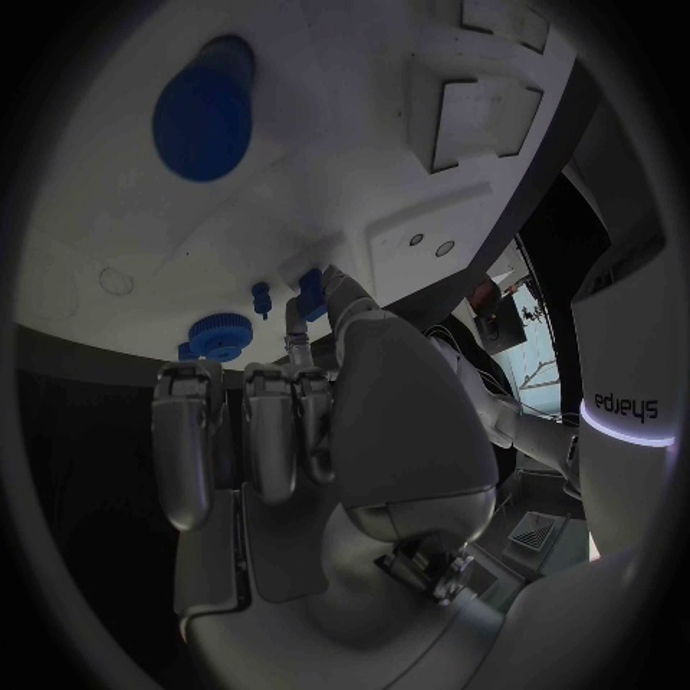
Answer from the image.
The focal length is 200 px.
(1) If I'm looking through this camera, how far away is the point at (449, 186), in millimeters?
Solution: 104
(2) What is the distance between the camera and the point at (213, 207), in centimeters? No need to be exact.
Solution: 6
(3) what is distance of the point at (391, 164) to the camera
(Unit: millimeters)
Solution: 86
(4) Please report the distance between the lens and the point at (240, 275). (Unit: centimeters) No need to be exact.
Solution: 12
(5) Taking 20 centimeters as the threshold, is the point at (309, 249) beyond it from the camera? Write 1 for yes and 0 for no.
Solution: 0
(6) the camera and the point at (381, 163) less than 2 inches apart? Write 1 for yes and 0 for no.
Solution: 0
